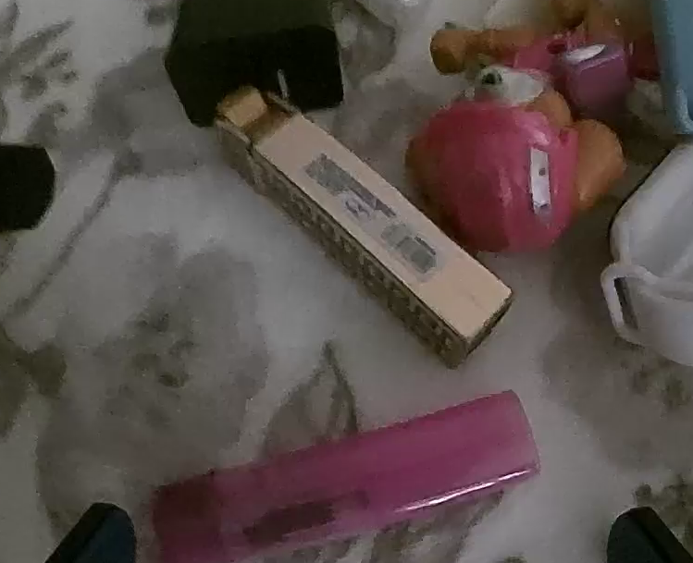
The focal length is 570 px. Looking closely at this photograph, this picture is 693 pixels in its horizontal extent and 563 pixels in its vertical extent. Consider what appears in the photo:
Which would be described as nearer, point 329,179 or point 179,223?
point 329,179

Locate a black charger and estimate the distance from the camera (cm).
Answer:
[258, 31], 12.6 cm

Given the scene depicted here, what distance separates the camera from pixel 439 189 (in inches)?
4.51

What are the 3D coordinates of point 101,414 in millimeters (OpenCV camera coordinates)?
(-59, 31, 124)

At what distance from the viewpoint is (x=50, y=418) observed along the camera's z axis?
12.5cm

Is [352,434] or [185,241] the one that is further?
[185,241]

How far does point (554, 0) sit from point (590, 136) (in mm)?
52

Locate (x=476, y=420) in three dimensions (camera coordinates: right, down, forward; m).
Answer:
(0.026, 0.028, 0.111)

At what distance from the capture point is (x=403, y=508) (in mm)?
106

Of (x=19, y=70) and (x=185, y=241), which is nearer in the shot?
(x=185, y=241)

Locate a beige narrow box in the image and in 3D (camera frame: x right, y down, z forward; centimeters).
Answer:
[365, 226], at (0.4, -1.1, 11.6)

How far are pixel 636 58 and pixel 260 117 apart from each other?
0.091 m

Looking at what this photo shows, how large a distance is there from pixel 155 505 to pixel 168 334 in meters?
0.041

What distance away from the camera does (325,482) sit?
0.354ft

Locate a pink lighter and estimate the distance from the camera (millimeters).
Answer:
(346, 493), 107 millimeters

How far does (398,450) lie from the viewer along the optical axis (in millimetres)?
109

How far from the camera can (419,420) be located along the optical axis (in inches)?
4.46

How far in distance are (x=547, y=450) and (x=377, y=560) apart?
44mm

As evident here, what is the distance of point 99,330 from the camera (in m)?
0.132

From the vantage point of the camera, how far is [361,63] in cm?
15.7
